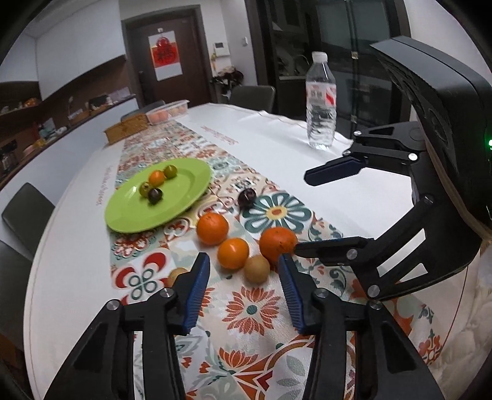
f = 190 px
When you look at this picture and think about how far things are from the camera, which would you say is nearer, the green plate or the wicker box at (x=135, y=124)?
The green plate is nearer the lens.

i need the depth for the tan round fruit at (x=257, y=266)
[centimetres]
Roughly 17.4 cm from the viewpoint.

teleop here, will the tan round fruit at (x=257, y=266) fit between the pads at 6 cm open?
yes

